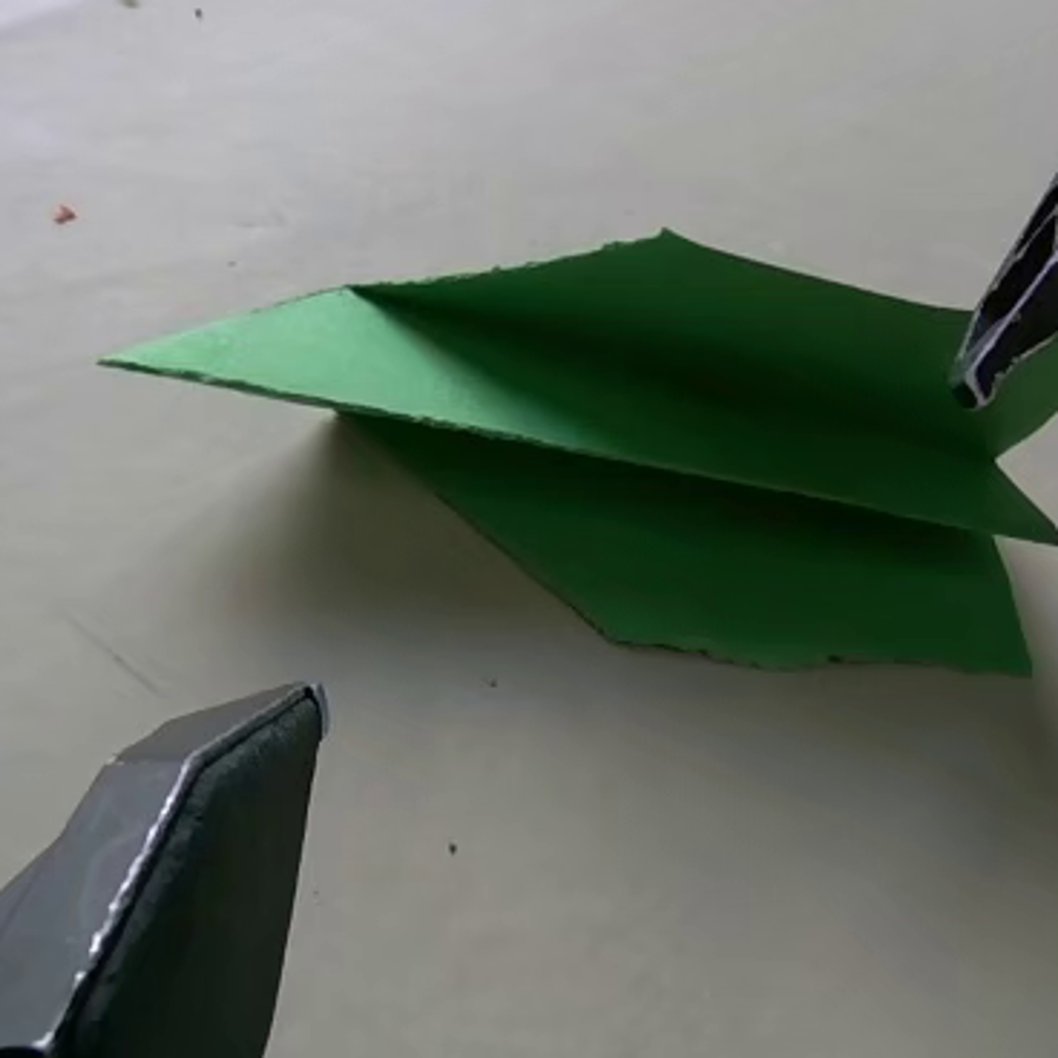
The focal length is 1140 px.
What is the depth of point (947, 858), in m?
0.171
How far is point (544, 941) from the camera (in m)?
0.148
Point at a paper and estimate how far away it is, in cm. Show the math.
Location: (723, 449)
Opposite edges: (136, 348), (1036, 506)
Size in the image = sqrt((1036 - 136)^2 + (506 - 348)^2) = 914 px
Actual size: about 15.4 cm
Depth = focal length * actual size / size in the image = 1140 * 15.4 / 914 = 19.2 cm
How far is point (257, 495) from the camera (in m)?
0.171
